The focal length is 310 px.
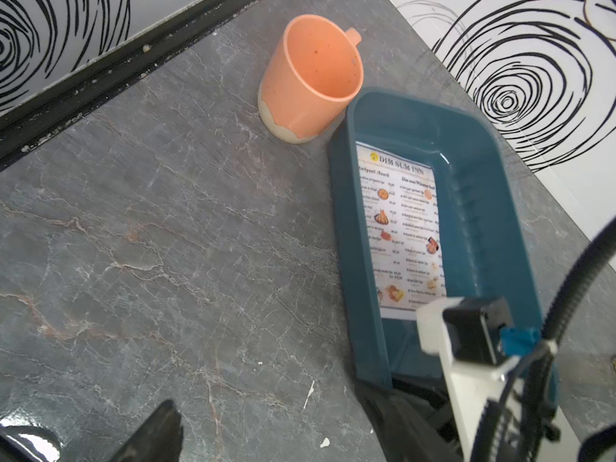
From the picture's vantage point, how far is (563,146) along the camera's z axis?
0.602m

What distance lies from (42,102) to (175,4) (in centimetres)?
20.2

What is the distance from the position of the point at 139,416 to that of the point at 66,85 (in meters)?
0.318

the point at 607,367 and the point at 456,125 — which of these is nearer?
the point at 456,125

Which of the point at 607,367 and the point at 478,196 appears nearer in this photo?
the point at 478,196

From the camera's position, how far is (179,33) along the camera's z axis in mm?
366

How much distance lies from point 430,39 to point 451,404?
58.7 cm

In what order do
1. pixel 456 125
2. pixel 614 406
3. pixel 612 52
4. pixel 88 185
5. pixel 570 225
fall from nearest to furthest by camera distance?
pixel 88 185 < pixel 456 125 < pixel 612 52 < pixel 614 406 < pixel 570 225

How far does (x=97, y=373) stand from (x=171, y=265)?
9.7cm

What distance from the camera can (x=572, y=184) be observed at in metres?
0.634

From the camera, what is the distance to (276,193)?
1.128 feet

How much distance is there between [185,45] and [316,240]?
0.262 m

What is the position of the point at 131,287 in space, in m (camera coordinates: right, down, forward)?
(-0.154, 0.046, 0.255)

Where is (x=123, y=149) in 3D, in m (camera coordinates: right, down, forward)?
(-0.176, -0.073, 0.278)

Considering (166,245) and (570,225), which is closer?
(166,245)

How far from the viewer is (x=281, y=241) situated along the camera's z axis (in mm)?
333

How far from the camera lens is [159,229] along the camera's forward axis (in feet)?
0.908

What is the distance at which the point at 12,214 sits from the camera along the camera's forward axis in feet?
0.744

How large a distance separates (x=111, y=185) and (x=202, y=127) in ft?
0.351

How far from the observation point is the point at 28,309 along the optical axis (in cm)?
21.9

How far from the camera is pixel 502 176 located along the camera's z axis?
420 mm

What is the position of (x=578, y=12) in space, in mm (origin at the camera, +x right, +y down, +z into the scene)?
(390, -298, 484)

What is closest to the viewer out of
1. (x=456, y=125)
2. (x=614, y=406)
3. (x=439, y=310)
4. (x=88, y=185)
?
(x=439, y=310)
